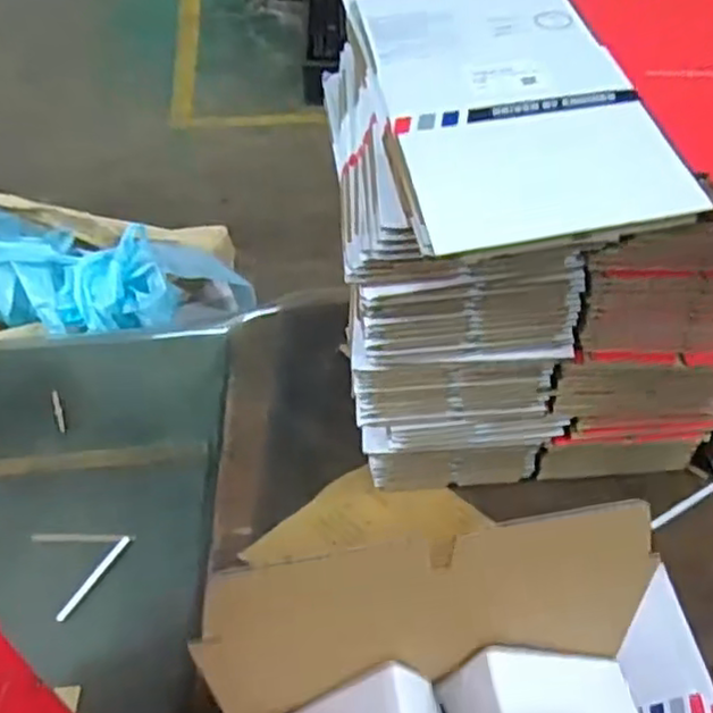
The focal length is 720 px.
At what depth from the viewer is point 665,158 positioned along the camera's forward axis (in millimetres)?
456

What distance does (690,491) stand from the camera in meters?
0.711

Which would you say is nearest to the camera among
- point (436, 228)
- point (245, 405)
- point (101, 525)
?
point (436, 228)

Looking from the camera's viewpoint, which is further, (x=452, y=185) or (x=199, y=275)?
(x=199, y=275)

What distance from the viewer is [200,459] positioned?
796mm

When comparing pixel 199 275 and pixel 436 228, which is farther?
pixel 199 275

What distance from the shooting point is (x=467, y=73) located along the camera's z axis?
1.803 ft

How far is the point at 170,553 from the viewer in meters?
0.707

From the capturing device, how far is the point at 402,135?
50.3 cm

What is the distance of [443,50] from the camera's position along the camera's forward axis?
56.9 cm

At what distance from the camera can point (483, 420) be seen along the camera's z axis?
0.649 m

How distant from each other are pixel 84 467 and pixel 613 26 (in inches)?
25.68

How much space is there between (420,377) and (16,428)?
48.9cm

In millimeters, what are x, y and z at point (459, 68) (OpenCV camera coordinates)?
(78, -198, 554)

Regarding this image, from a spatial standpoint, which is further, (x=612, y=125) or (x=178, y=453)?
(x=178, y=453)

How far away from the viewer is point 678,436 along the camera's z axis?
0.665 meters

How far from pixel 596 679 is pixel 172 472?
575 mm

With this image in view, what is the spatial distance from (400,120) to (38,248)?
734 mm

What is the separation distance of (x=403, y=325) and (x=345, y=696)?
0.333 metres

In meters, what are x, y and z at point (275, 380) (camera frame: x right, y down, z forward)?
(-0.087, 0.036, 0.862)

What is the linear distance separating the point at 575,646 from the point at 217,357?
0.689 meters

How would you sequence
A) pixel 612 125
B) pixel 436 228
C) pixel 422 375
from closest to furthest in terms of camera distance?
1. pixel 436 228
2. pixel 612 125
3. pixel 422 375

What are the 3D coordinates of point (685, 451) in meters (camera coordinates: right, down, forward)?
(0.348, 0.100, 0.718)
